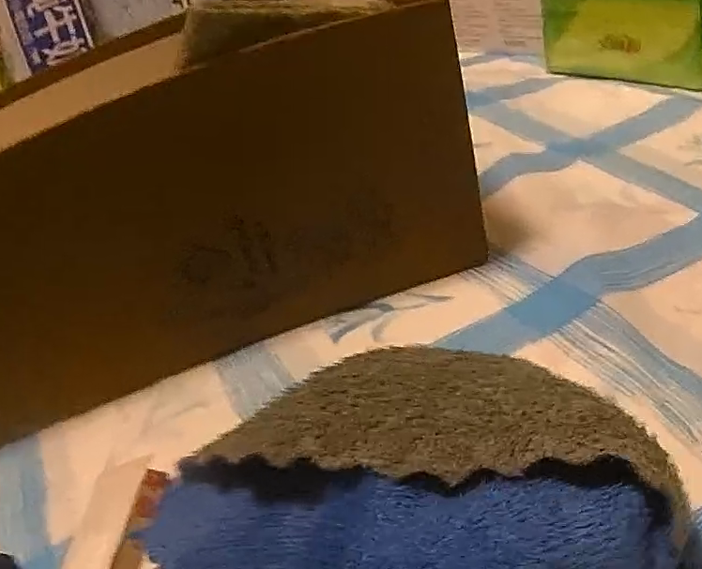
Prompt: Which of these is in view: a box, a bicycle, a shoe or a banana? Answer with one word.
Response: Box

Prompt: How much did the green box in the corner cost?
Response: Can't tell from the photo

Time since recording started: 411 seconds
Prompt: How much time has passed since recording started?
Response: 411 seconds

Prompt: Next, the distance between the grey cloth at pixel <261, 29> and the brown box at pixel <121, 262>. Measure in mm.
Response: 101

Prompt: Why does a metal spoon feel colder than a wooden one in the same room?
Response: Metal conducts heat away from your hand faster than wood does.

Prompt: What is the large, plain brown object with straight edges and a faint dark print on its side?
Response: A brown box

